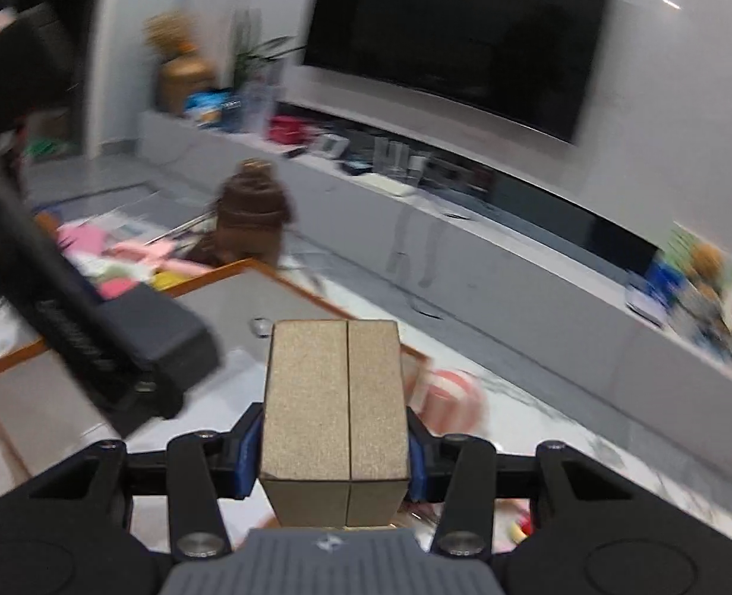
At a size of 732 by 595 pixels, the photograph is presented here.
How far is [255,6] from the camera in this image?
1.90 m

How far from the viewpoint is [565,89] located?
1.23 meters

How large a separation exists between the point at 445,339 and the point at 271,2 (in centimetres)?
180.1

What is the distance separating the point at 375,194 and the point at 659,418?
1.26 metres

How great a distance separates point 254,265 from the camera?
0.45m

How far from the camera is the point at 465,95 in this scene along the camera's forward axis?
1.43 m

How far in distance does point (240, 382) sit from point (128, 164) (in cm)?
238.5

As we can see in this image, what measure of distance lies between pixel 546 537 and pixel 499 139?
1.65 meters

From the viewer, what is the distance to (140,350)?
20.2 centimetres

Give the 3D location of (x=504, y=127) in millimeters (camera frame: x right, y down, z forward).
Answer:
(508, -616, 1489)

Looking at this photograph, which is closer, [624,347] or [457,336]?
[624,347]

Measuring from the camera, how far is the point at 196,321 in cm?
22.2

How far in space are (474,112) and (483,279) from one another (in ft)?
2.08

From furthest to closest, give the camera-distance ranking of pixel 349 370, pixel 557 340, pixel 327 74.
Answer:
pixel 327 74
pixel 557 340
pixel 349 370

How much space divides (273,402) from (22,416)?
0.923 ft

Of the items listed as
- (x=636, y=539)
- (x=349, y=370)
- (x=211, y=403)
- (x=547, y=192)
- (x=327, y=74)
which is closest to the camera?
(x=636, y=539)

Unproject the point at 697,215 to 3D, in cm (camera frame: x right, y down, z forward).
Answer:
(112.9, -28.3, 118.5)

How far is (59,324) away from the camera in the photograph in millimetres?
123

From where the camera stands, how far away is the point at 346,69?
1654mm

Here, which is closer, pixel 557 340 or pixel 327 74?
pixel 557 340

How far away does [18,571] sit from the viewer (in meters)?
0.04

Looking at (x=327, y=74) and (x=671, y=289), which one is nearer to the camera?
(x=671, y=289)

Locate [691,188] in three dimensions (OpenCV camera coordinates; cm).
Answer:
(110.0, -37.1, 117.1)
